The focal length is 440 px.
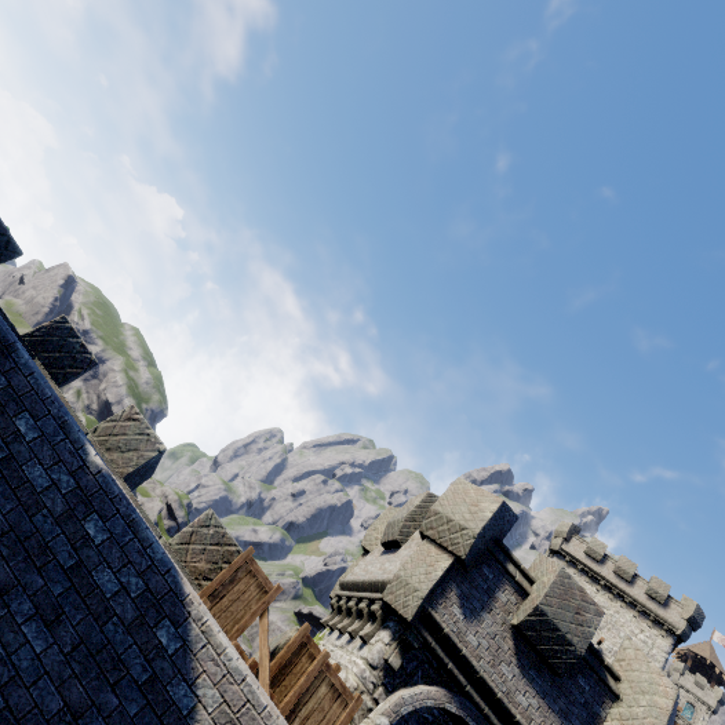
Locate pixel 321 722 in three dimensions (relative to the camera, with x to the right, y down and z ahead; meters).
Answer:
(-0.78, 6.60, 8.33)

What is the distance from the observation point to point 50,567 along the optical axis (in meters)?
4.88

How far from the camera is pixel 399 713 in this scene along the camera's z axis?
9.23m

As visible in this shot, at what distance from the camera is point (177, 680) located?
484 centimetres

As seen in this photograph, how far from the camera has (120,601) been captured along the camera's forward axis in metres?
4.96

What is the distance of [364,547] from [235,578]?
725 cm

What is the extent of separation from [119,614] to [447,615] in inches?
293

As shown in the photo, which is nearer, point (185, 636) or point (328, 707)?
point (185, 636)

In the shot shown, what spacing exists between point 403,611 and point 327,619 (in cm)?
483

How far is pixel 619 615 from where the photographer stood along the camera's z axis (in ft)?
128

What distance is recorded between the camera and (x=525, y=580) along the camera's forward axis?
36.2ft

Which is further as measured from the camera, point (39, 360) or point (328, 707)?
point (39, 360)

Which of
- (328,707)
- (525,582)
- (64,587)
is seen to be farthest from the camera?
(525,582)

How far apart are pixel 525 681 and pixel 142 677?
8.65m

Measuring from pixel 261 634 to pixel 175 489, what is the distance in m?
73.0

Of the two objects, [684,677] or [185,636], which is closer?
[185,636]

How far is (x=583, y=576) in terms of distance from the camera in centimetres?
4125

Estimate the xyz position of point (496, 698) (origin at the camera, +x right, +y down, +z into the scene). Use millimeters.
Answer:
(2774, 7016, 9683)

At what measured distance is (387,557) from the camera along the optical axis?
508 inches

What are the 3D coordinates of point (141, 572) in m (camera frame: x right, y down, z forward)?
(-2.60, 2.45, 5.13)

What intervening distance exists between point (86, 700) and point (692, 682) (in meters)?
103

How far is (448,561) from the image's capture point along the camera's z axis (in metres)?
10.5

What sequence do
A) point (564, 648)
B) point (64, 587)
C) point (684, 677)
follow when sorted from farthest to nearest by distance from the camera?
point (684, 677) → point (564, 648) → point (64, 587)
